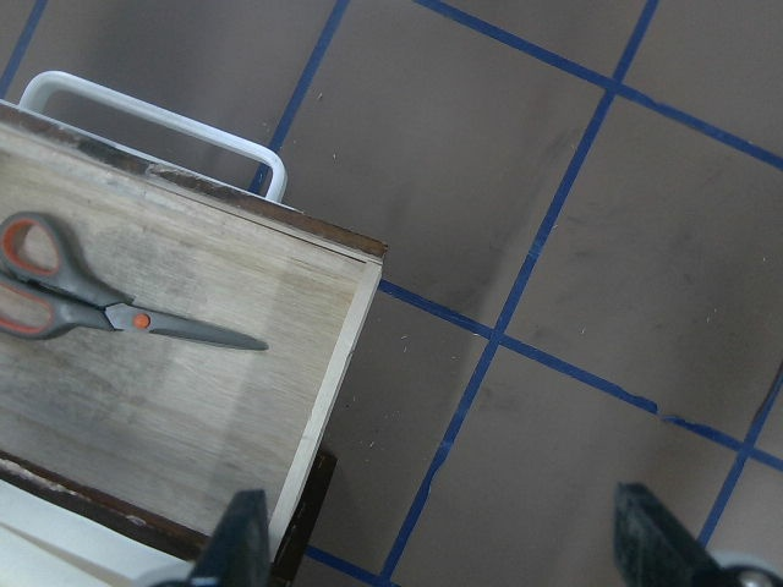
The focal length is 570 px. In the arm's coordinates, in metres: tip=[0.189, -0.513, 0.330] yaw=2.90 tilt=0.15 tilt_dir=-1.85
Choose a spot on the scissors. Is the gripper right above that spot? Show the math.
Scissors: pixel (75, 299)
Going straight down, the gripper lands at: (410, 379)
Gap right in the image ≈ -0.219 m
Gap up in the image ≈ 0.069 m
Image right, in the arm's axes = (cos(yaw), sin(yaw)) = (cos(2.90), sin(2.90)) = (-0.971, 0.239)
Image up, in the arm's axes = (-sin(yaw), cos(yaw)) = (-0.239, -0.971)
Move = gap right × image right + gap up × image up = -0.219 × (-0.971, 0.239) + 0.069 × (-0.239, -0.971) = (0.196, -0.119) m
New position = tip + move = (0.189, -0.513) + (0.196, -0.119) = (0.385, -0.632) m
Length of the move = √(0.196² + (-0.119)²) = 0.229 m
Lined up (within 0.02 m)? 0.229 ≥ 0.02, so no
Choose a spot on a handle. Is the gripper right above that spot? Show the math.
Handle: pixel (50, 82)
Going straight down, the gripper lands at: (410, 379)
Gap right in the image ≈ -0.220 m
Gap up in the image ≈ 0.201 m
Image right, in the arm's axes = (cos(yaw), sin(yaw)) = (cos(2.90), sin(2.90)) = (-0.971, 0.239)
Image up, in the arm's axes = (-sin(yaw), cos(yaw)) = (-0.239, -0.971)
Move = gap right × image right + gap up × image up = -0.220 × (-0.971, 0.239) + 0.201 × (-0.239, -0.971) = (0.166, -0.248) m
New position = tip + move = (0.189, -0.513) + (0.166, -0.248) = (0.355, -0.761) m
Length of the move = √(0.166² + (-0.248)²) = 0.298 m
Lined up (within 0.02 m)? 0.298 ≥ 0.02, so no
